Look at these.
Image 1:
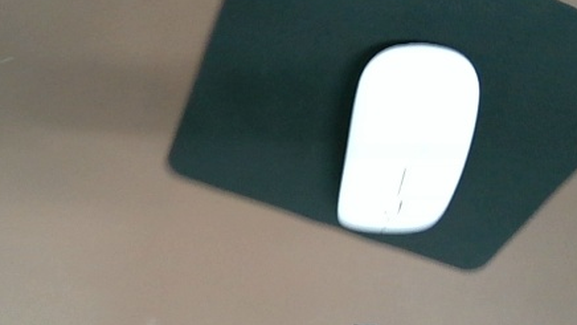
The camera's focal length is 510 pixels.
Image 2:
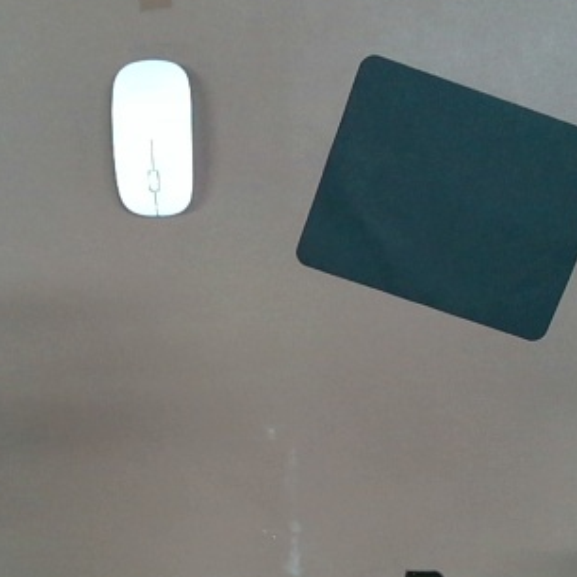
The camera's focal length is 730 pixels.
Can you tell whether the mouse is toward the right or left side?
left
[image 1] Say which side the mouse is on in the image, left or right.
right
